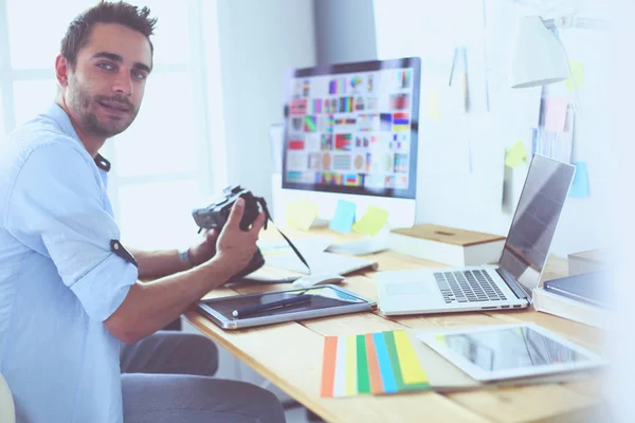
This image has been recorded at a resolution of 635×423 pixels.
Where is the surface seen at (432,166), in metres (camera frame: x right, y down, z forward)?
(0.35, -0.14, 2.16)

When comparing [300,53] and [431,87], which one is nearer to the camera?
[431,87]

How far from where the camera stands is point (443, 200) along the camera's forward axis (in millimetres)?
2117

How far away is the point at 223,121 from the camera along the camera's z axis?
8.57 feet

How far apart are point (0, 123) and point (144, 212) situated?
61 centimetres

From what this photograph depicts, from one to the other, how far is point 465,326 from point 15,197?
80 cm

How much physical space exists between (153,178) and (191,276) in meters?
1.41

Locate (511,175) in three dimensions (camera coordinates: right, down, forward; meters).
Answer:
(0.51, -0.10, 1.85)

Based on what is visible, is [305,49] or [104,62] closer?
[104,62]

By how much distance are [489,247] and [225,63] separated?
4.48 ft

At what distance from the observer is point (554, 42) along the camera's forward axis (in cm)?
138

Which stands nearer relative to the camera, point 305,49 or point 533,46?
point 533,46

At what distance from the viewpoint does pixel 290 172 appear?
2.05m

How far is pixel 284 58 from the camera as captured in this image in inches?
106

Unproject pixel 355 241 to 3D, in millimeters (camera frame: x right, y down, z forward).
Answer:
(104, 83, 1947)

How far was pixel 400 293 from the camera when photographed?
1388 mm

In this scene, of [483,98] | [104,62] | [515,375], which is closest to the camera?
[515,375]

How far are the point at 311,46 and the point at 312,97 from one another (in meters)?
0.84

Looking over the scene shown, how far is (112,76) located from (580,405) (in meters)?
1.19

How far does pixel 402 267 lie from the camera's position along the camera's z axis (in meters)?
1.68

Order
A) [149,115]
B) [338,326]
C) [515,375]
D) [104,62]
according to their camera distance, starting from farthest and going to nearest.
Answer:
[149,115] → [104,62] → [338,326] → [515,375]

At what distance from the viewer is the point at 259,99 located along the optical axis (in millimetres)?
2664

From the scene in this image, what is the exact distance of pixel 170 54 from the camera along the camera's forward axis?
8.95ft
